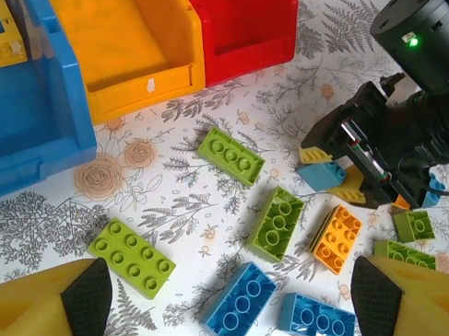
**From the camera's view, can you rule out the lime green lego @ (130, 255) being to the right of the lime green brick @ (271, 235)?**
yes

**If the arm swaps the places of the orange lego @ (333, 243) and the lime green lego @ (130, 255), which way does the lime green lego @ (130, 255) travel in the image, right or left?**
right

